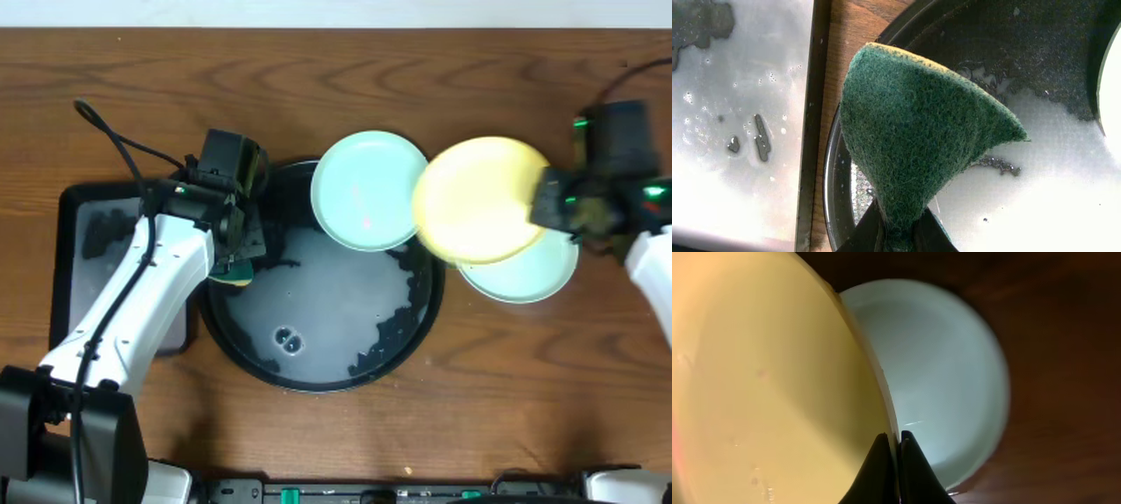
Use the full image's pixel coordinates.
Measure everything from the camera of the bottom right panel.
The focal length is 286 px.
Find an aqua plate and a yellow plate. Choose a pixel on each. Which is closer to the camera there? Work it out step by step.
Aqua plate: pixel (938, 370), depth ≈ 24.5 cm
Yellow plate: pixel (749, 378), depth ≈ 12.5 cm
Depths: 12.5 < 24.5
Closer to the camera: yellow plate
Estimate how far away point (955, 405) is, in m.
0.24
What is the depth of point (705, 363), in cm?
13.6
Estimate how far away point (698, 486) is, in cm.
14.5
